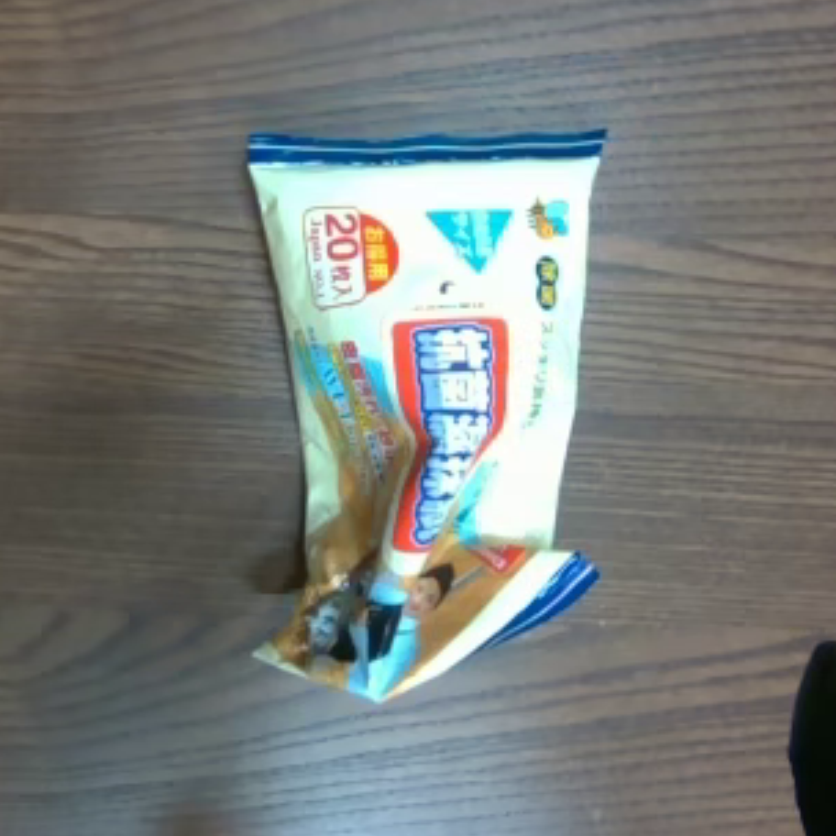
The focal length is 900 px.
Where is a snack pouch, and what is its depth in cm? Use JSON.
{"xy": [424, 226], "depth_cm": 32.8}
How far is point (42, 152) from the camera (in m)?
0.36
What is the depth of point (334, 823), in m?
0.37
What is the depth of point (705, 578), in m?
0.37
